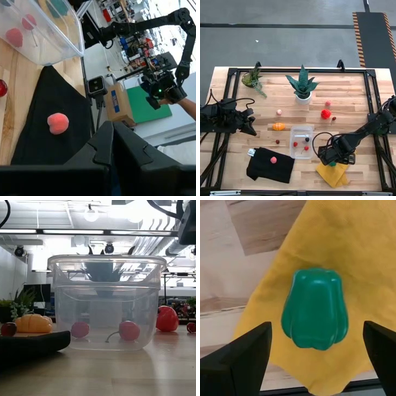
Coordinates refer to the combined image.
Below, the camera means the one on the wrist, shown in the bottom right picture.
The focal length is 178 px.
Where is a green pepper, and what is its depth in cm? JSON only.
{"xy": [315, 315], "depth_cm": 11.1}
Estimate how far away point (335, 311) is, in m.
0.112
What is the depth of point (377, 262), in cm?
12.4
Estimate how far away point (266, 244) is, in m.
0.132
